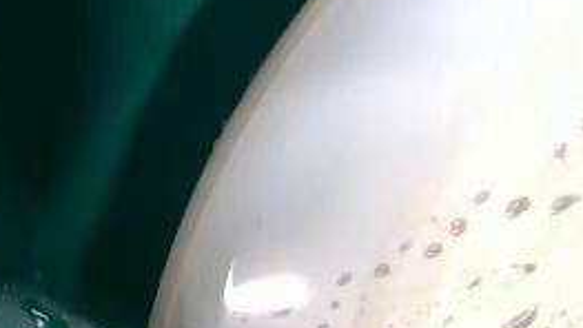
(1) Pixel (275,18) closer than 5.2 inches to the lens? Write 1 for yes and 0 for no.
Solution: 1
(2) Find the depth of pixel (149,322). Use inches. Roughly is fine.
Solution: 4 inches
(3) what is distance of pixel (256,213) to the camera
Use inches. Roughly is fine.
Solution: 4 inches
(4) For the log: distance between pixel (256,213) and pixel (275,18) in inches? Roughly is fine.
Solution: 1 inch
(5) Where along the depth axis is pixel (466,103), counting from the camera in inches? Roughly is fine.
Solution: 4 inches
